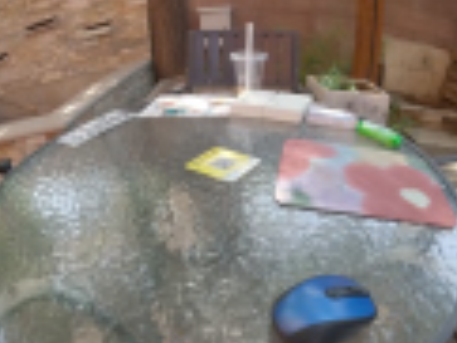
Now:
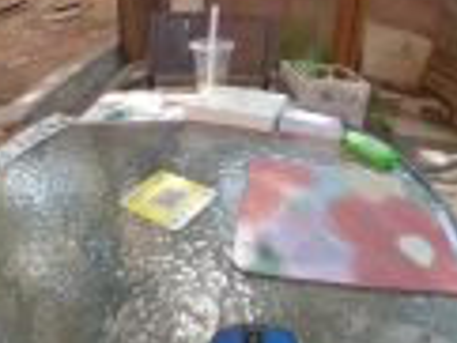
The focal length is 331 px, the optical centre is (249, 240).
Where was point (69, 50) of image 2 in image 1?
[104, 66]
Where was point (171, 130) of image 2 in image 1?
[220, 122]
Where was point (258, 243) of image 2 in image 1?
[293, 188]
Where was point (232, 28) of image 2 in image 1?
[262, 43]
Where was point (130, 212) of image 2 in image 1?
[193, 172]
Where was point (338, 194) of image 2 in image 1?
[353, 162]
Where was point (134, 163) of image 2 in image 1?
[191, 144]
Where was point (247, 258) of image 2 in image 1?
[285, 197]
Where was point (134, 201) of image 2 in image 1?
[196, 165]
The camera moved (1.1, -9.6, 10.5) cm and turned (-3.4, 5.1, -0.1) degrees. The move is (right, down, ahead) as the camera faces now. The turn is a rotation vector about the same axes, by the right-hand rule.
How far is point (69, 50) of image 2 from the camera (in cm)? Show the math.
In image 1: (104, 66)
Lens distortion: too large to triangulate
Estimated depth ≈ 253.2 cm
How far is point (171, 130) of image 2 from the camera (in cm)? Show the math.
In image 1: (220, 122)
Lens distortion: too large to triangulate
Estimated depth ≈ 50.0 cm
